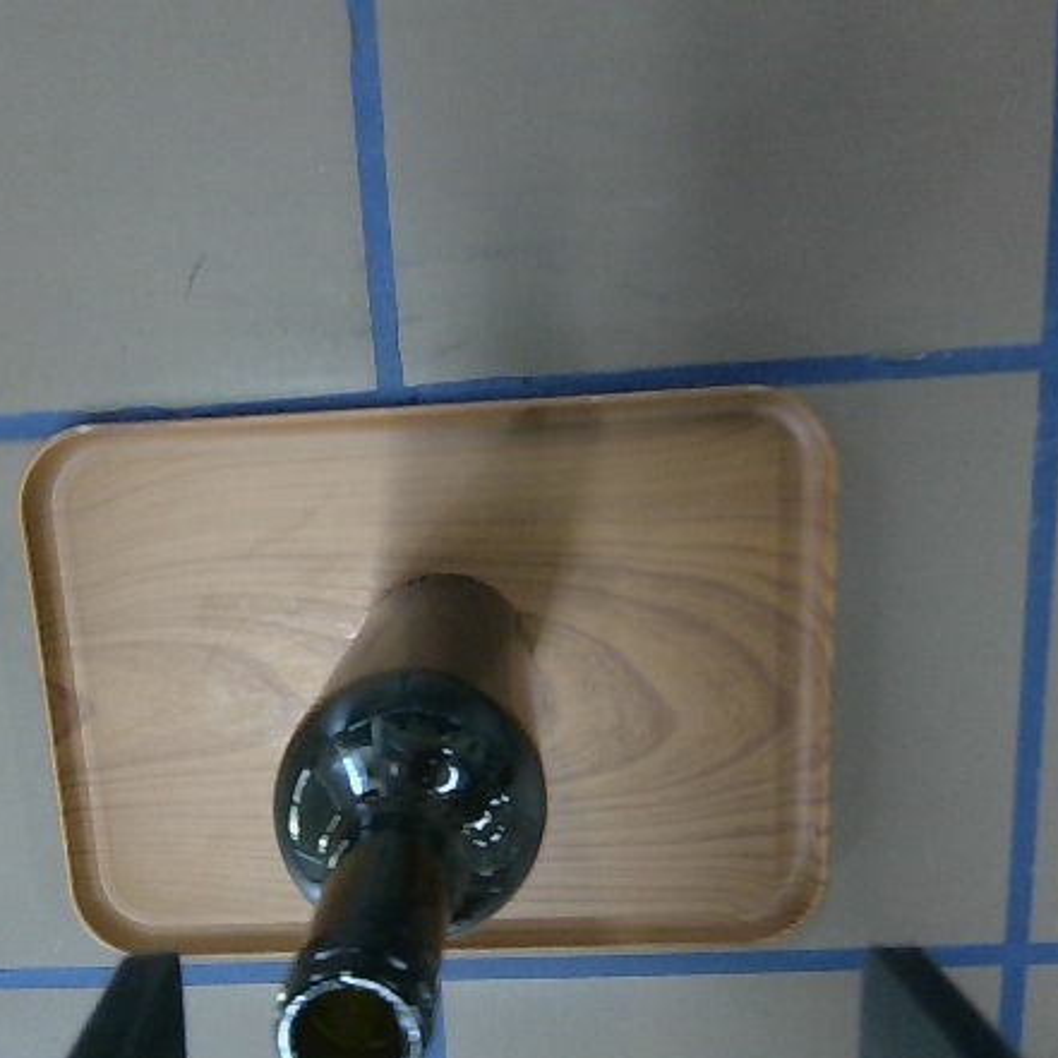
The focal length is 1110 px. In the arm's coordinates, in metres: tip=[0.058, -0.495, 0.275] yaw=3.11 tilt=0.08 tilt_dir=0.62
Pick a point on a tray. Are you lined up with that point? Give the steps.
Tray: pixel (212, 557)
Where the gripper would land: (511, 718)
Offset right in the image ~ -0.118 m
Offset up in the image ~ 0.022 m
Image right, in the arm's axes = (cos(yaw), sin(yaw)) = (cos(3.11), sin(3.11)) = (-1.000, 0.032)
Image up, in the arm's axes = (-sin(yaw), cos(yaw)) = (-0.032, -1.000)
Move = offset right * image right + offset up * image up = -0.118 * (-1.000, 0.032) + 0.022 * (-0.032, -1.000) = (0.117, -0.026) m
Target = tip + move = (0.058, -0.495) + (0.117, -0.026) = (0.175, -0.521) m
Length of the move = sqrt(0.117**2 + (-0.026)**2) = 0.120 m
Lined up (within 0.02 m)? 0.120 >= 0.02, so no
